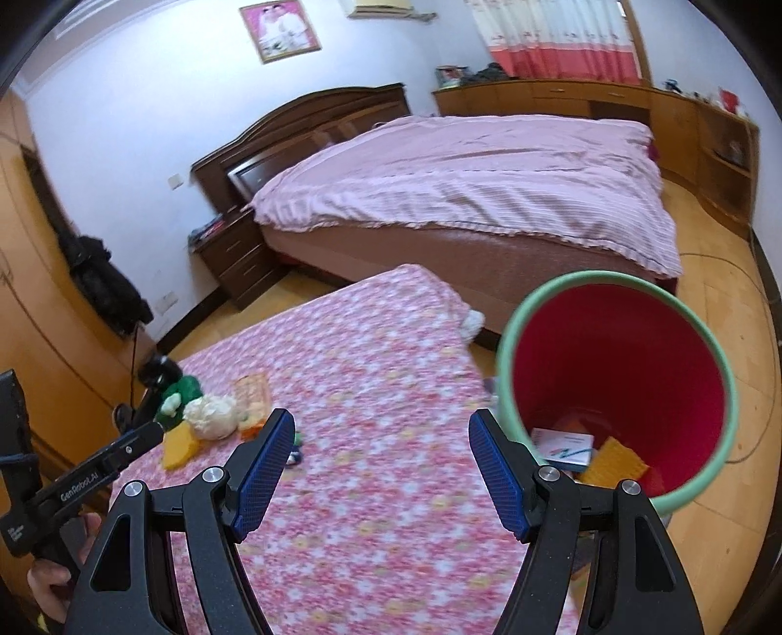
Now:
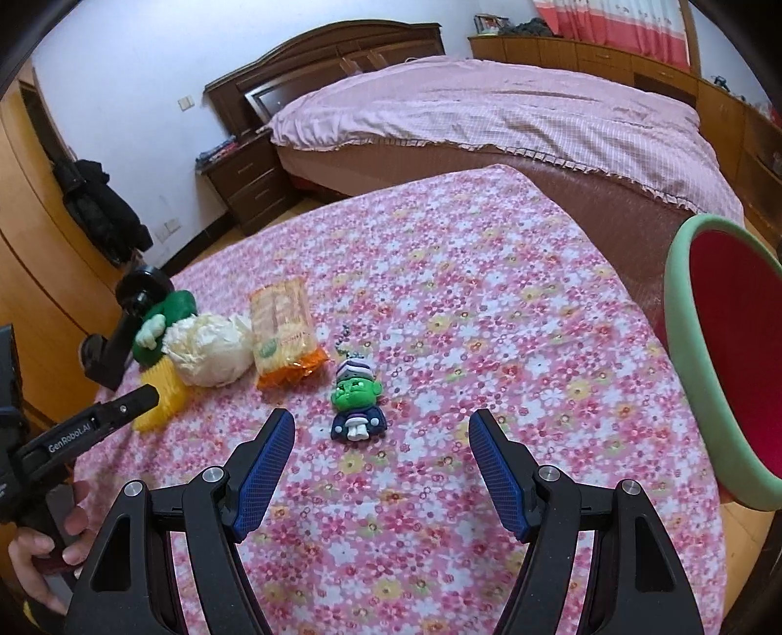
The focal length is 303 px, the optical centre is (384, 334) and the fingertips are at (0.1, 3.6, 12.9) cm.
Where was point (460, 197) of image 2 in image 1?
[368, 302]
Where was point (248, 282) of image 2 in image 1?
[234, 372]
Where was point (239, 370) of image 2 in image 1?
[230, 430]
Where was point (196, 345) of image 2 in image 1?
[204, 415]
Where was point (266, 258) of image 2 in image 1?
[245, 354]
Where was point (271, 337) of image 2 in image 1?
[246, 410]
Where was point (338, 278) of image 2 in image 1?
[287, 371]
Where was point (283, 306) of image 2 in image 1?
[253, 391]
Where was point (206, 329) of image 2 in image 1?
[209, 405]
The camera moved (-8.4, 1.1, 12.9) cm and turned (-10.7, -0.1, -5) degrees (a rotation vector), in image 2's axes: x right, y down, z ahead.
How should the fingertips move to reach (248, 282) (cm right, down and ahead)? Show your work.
In image 1: (234, 372)
Lens distortion: too large to triangulate
Depth ≈ 26.7 cm
Right of the camera ≈ -13.0 cm
Down from the camera ≈ -5.0 cm
From the fingertips = (right, down, depth) - fingertips = (-13.0, -5.0, 26.7) - (0.1, 3.6, 12.9) = (-13.1, -8.6, 13.8) cm
If I closed now, would that point be between the fingertips? no
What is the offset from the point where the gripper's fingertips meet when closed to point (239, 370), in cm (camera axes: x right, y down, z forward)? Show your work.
In image 1: (230, 430)
Lens distortion: too large to triangulate
Depth ≈ 18.5 cm
Right of the camera ≈ -9.7 cm
Down from the camera ≈ 2.5 cm
From the fingertips = (right, down, depth) - fingertips = (-9.7, 2.5, 18.5) - (0.1, 3.6, 12.9) = (-9.8, -1.1, 5.6) cm
If I closed now, would that point be between the fingertips? no
